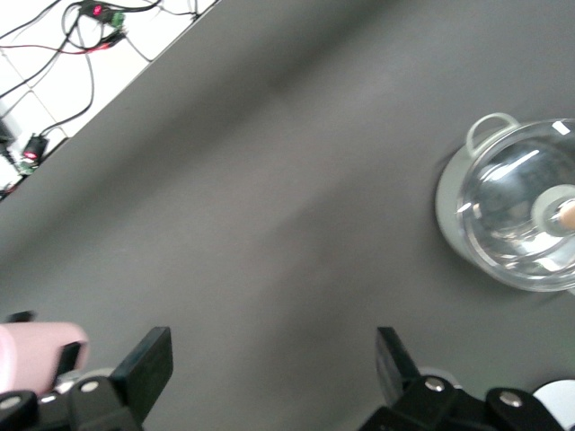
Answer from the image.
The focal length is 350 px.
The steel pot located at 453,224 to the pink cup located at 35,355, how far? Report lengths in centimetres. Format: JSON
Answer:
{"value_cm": 53.0}
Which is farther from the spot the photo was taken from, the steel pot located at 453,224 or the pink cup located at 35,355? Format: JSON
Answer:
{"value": "steel pot"}
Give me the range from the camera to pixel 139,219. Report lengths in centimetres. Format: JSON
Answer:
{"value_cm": 71.4}
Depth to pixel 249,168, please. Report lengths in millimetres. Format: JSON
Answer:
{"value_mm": 665}
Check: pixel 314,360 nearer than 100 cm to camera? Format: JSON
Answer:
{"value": true}
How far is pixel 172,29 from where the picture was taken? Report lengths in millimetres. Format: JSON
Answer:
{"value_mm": 649}
